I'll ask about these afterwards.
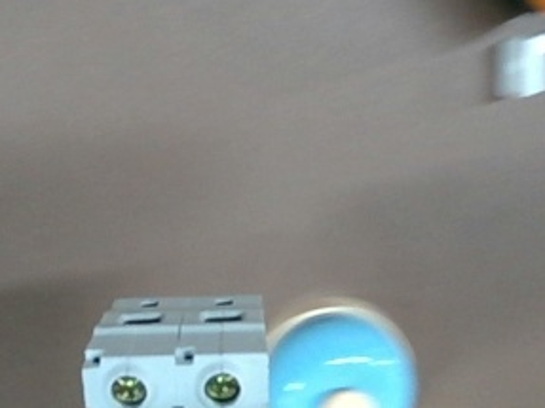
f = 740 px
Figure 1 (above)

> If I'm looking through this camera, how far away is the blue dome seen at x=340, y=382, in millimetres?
about 269 mm
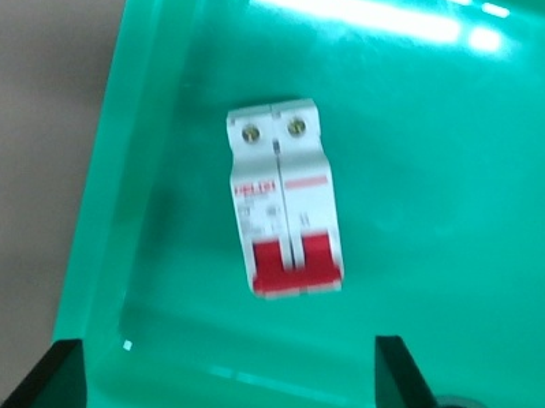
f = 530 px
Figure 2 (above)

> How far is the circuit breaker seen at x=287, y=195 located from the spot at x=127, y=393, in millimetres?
about 141 mm
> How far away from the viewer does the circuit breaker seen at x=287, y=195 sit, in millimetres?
about 185 mm
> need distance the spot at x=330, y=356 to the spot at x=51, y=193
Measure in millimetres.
about 161 mm
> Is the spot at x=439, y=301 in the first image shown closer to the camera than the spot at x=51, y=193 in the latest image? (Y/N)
N
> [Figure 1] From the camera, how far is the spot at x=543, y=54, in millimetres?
about 272 mm
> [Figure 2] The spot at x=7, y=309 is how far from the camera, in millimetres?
about 269 mm
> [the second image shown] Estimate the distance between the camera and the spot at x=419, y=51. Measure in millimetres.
about 229 mm
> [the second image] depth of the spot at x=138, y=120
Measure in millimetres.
about 215 mm
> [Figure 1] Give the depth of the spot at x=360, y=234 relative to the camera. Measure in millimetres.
about 297 mm
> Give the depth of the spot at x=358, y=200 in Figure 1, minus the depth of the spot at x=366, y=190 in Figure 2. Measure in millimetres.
44 mm
